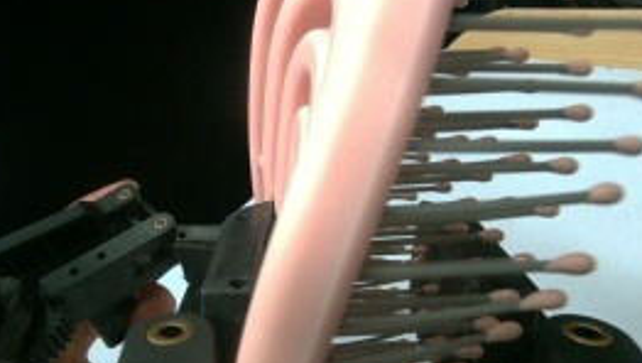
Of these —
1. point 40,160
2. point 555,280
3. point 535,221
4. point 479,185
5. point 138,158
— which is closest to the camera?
point 555,280

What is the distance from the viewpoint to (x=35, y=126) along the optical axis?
2.979 ft

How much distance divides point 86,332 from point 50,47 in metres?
0.866

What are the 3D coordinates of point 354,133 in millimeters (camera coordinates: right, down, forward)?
(3, -5, 53)

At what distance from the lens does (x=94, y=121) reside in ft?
3.184

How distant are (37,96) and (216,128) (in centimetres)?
35.6

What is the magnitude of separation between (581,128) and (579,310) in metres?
0.141

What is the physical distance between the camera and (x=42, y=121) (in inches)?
36.00

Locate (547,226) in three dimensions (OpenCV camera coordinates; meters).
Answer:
(0.130, 0.027, 0.312)

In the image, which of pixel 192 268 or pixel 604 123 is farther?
pixel 604 123

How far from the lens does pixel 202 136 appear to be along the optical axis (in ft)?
3.661

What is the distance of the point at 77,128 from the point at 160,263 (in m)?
0.870

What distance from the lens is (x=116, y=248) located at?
7.06 inches

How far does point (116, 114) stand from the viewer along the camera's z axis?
99.4 cm

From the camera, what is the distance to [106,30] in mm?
954

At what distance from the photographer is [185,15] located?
1.042 metres

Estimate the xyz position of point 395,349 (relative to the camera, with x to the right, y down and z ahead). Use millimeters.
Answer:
(10, 23, 72)

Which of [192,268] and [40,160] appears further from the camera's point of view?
[40,160]

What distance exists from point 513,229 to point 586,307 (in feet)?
0.230

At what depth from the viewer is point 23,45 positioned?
874mm

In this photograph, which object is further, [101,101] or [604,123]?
[101,101]

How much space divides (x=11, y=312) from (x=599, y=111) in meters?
0.356

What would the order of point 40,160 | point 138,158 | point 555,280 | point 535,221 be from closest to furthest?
point 555,280
point 535,221
point 40,160
point 138,158
